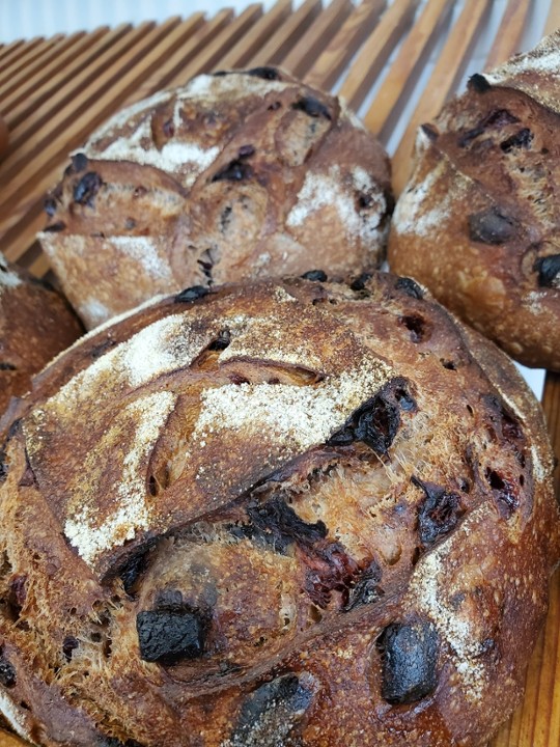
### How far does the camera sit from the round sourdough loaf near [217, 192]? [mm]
569 mm.

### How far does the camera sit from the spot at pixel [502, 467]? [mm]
436 mm.

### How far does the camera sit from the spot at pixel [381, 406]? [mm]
423 mm.

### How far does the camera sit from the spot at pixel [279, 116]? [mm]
578 mm.

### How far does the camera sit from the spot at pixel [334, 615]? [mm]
406 mm.

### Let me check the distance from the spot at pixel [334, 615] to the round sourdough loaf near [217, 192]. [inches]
9.9 in.

